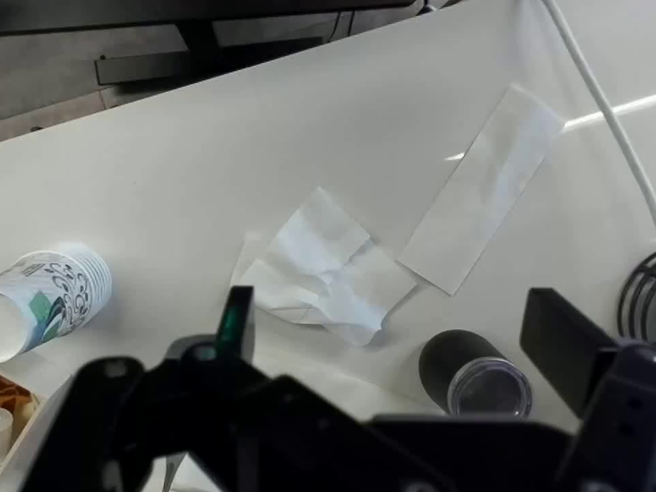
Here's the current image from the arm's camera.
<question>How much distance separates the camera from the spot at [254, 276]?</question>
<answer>22 in.</answer>
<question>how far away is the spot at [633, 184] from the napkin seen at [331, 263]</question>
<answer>14 in.</answer>
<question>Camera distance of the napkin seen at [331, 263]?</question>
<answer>23 in.</answer>
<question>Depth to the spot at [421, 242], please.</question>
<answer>23 in.</answer>
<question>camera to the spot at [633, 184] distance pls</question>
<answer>24 in.</answer>
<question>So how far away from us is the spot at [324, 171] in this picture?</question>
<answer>22 in.</answer>
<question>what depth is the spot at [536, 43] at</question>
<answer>22 in.</answer>
